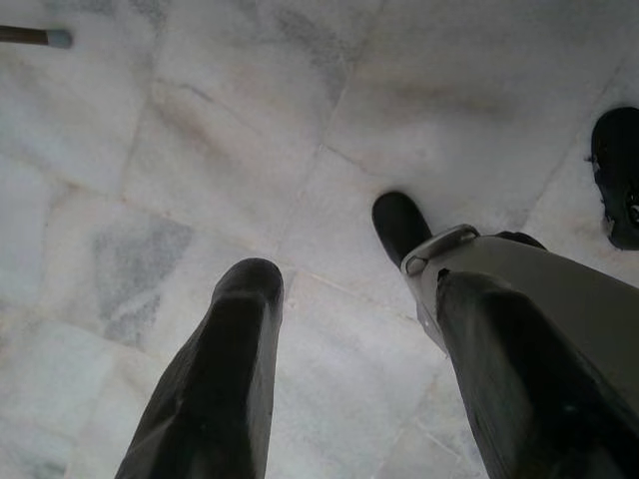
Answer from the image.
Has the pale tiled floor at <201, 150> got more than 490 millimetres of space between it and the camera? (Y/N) Y
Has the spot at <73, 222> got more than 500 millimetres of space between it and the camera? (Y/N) Y
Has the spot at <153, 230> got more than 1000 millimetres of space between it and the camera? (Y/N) N
